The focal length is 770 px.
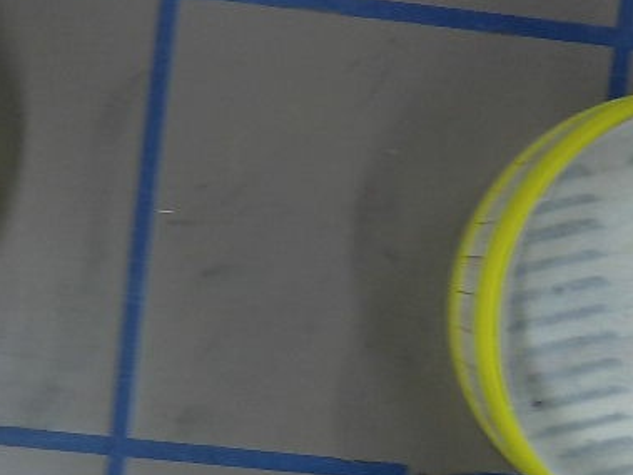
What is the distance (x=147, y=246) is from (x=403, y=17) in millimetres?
176

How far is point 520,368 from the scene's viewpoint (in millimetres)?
384

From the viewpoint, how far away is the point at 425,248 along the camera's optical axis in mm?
406

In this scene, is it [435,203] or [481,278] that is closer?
[481,278]

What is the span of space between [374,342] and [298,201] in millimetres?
84

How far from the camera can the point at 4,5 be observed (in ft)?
1.288

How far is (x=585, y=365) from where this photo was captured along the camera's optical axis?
39.0cm

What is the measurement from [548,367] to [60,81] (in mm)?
285

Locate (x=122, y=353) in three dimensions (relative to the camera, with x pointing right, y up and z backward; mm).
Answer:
(-101, -60, -395)

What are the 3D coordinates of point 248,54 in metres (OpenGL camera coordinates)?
(-0.035, 0.093, -0.400)

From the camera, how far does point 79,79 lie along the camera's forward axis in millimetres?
395

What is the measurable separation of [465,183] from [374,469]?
0.158 m

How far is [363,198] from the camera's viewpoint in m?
0.404

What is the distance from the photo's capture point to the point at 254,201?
0.400 m

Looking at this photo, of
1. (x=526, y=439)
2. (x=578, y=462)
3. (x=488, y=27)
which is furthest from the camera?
(x=488, y=27)

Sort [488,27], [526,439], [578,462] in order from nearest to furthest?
1. [526,439]
2. [578,462]
3. [488,27]

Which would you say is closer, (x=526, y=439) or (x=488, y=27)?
(x=526, y=439)

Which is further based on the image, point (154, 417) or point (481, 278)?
point (154, 417)

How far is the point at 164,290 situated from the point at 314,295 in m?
0.078

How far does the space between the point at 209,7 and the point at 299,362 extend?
18.7 centimetres

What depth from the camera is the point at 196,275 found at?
1.305ft

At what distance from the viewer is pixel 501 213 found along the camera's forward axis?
0.355m

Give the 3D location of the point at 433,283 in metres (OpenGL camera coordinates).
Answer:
(0.061, -0.024, -0.407)
